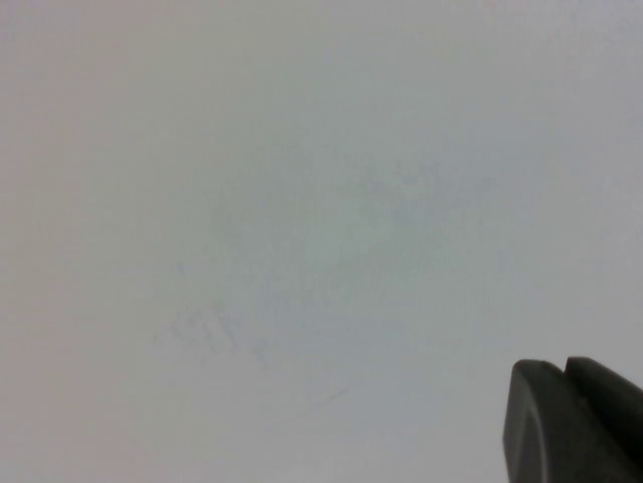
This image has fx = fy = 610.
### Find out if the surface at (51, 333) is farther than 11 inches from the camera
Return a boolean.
True

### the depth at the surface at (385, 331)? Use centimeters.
Somewhere near 59.3 centimeters.

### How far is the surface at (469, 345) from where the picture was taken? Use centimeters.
It's 58.6 centimeters away.

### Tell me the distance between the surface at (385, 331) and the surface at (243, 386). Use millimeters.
About 166 millimeters, straight-line.

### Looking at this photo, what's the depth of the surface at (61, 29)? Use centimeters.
54.4 centimeters.

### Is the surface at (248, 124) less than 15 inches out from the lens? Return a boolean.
False

